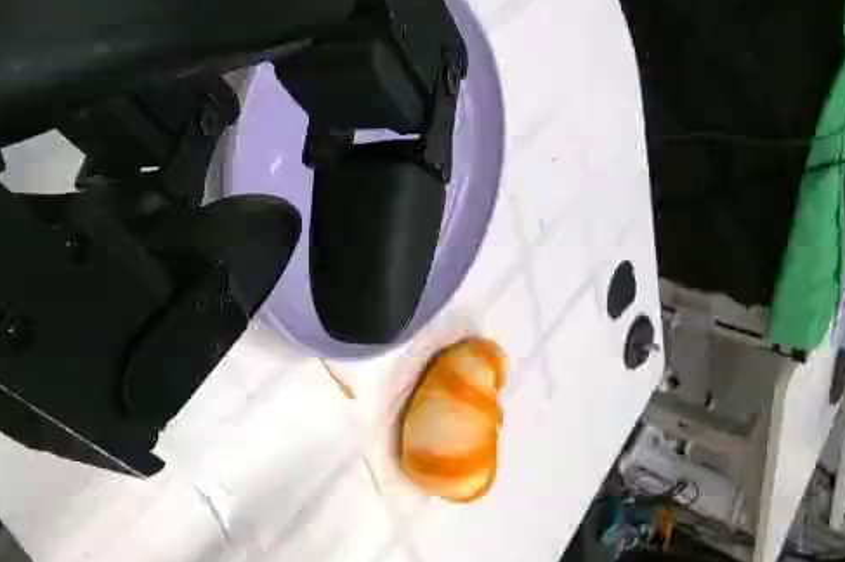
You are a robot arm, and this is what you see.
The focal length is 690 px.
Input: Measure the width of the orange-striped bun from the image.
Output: About 0.063 m.
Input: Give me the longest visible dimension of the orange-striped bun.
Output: About 0.095 m.
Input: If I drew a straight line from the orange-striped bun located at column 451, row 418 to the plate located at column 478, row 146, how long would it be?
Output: About 0.162 m.
